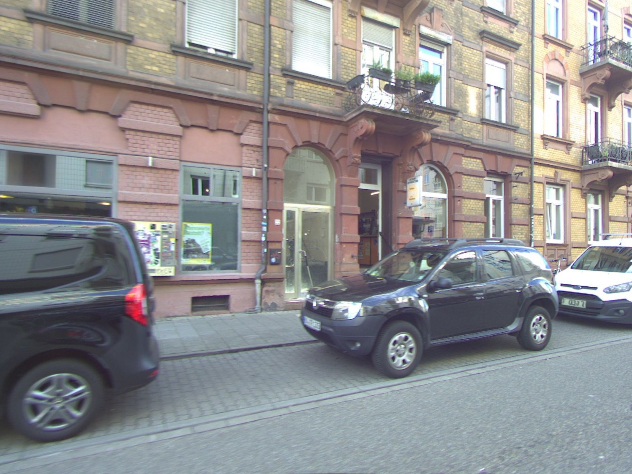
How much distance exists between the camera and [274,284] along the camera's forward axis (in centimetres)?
886

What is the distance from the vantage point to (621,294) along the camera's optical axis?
7179 mm

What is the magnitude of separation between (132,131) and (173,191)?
4.35 feet

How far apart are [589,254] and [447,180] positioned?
4.56 meters

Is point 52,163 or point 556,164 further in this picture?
point 556,164

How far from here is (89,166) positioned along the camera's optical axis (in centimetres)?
1231

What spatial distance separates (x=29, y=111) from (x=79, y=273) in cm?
549

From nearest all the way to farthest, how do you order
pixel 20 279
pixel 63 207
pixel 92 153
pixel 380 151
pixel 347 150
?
pixel 20 279, pixel 92 153, pixel 347 150, pixel 380 151, pixel 63 207

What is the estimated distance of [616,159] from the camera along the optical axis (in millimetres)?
13844

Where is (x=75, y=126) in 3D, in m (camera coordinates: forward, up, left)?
(7.57, 1.98, 4.50)

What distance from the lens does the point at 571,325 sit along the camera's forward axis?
7468mm

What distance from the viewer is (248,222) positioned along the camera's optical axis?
887cm

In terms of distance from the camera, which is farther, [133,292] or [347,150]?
[347,150]

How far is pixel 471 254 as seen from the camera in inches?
220

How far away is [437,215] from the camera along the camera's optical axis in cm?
1188

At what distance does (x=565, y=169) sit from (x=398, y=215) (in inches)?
318

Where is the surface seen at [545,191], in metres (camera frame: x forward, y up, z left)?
(14.57, 1.69, -8.89)

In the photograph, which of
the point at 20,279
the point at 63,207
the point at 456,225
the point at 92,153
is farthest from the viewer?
the point at 63,207

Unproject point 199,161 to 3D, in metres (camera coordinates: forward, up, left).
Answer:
(8.40, 1.54, 2.45)

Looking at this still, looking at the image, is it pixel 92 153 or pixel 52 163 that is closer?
pixel 92 153

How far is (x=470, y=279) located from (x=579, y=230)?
1177 centimetres

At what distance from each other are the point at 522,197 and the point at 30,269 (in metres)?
13.5

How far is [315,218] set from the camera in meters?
11.5
